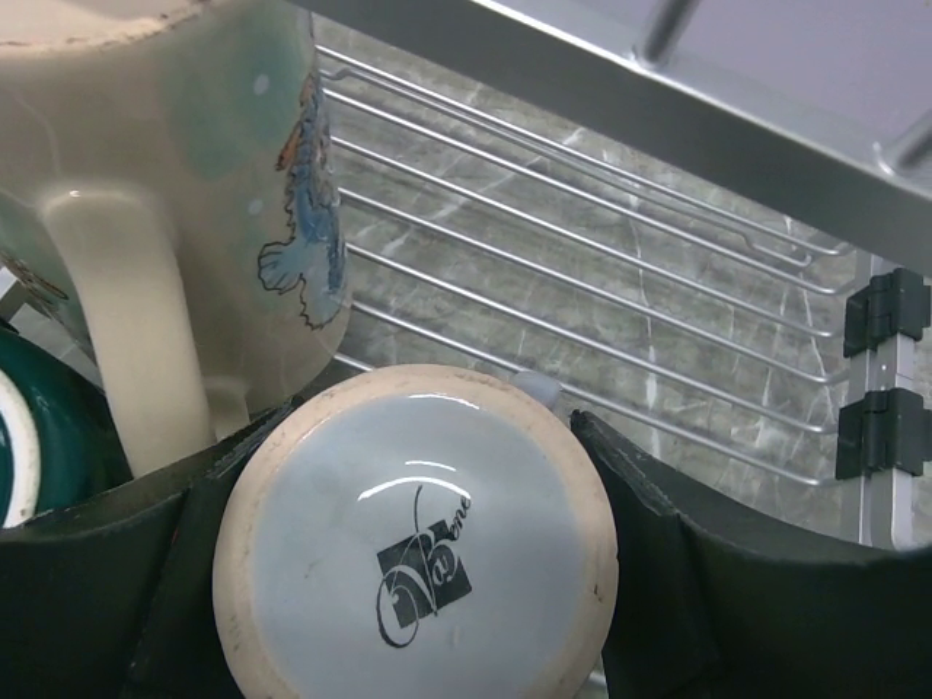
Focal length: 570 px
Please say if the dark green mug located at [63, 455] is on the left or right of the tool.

Left

